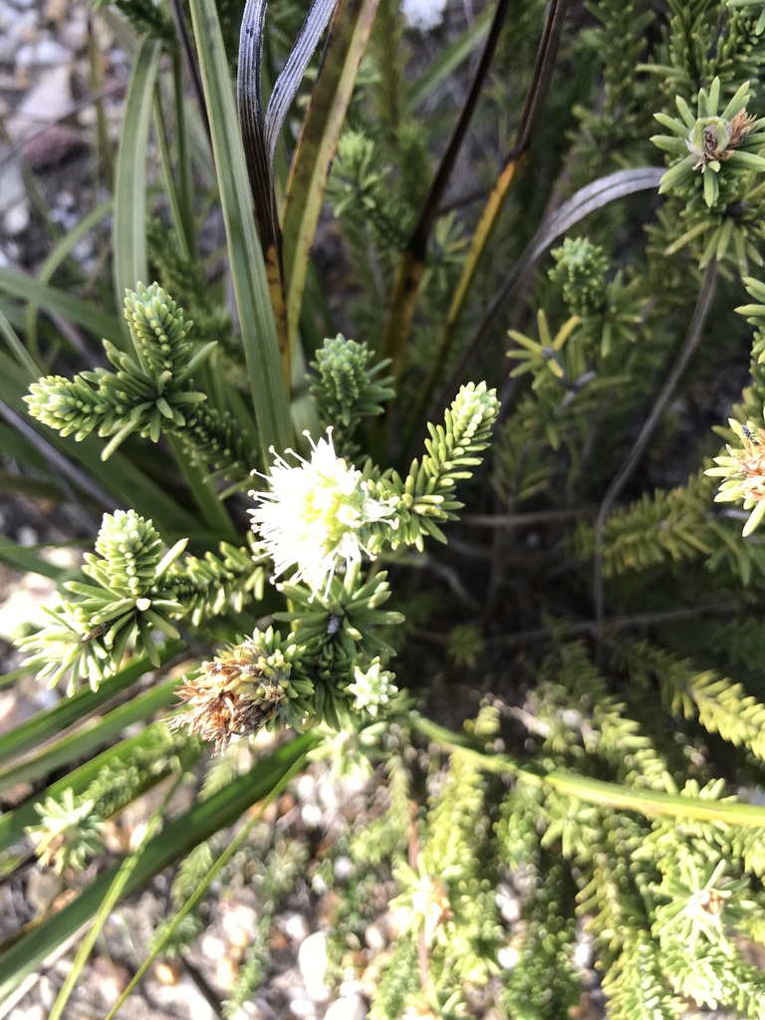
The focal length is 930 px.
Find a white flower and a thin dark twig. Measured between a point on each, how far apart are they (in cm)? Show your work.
White flower: at (315, 515), depth: about 15.7 cm
Thin dark twig: at (650, 428), depth: about 24.9 cm
Difference in the image plane: about 8.7 cm
Depth difference = 24.9 - 15.7 = 9.2 cm
Straight-line distance = sqrt(difference in the image plane^2 + depth difference^2) = sqrt(8.7^2 + 9.2^2) = 12.7 cm
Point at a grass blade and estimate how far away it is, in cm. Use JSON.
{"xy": [133, 175], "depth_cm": 24.3}
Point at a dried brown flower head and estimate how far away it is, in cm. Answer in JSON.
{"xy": [245, 690], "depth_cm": 15.6}
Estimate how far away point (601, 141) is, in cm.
24.5
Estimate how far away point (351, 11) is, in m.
0.183
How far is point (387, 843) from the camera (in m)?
0.290
